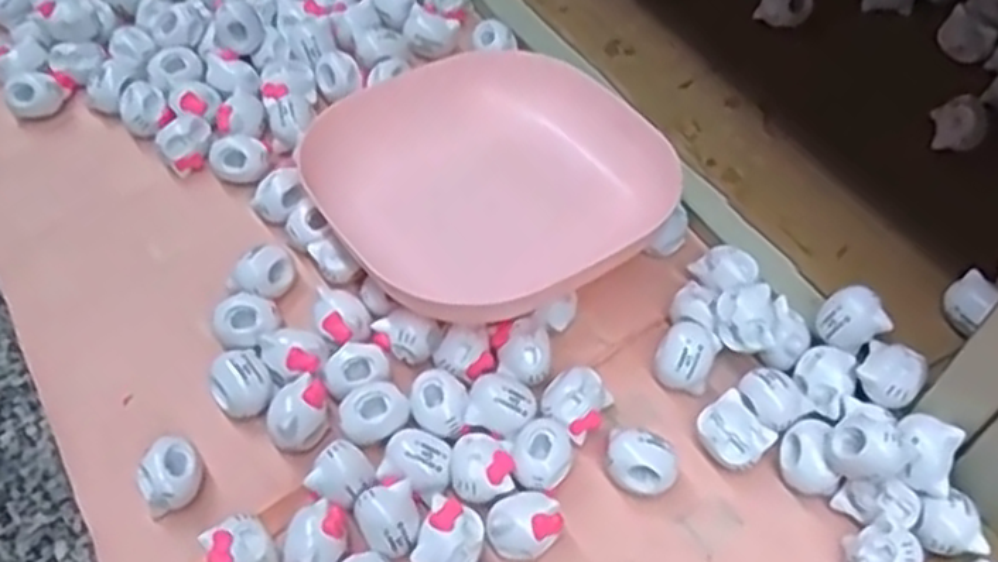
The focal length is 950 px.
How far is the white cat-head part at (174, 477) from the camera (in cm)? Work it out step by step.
Edges: (153, 441), (185, 506)
Real span ≈ 2.6 cm
Span in pixels = sqrt((185 - 153)^2 + (506 - 441)^2) = 72 px
Depth = focal length * real span / span in pixels = 950 * 2.6 / 72 = 34.3 cm
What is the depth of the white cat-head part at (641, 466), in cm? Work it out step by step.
Edges: (605, 462), (677, 462)
Real span ≈ 2.6 cm
Span in pixels = 677 - 605 = 72 px
Depth = focal length * real span / span in pixels = 950 * 2.6 / 72 = 34.3 cm
